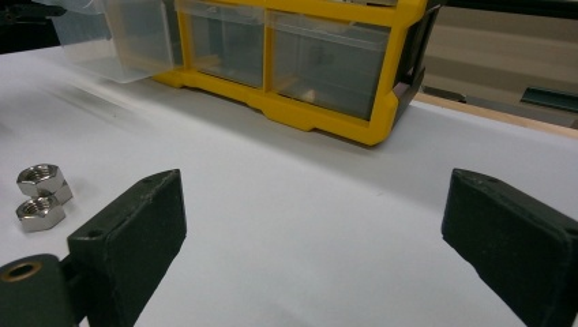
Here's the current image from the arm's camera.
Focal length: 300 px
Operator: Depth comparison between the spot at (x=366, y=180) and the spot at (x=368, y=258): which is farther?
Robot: spot at (x=366, y=180)
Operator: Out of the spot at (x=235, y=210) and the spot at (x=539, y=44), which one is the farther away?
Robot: spot at (x=539, y=44)
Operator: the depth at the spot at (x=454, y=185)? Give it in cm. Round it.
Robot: 9
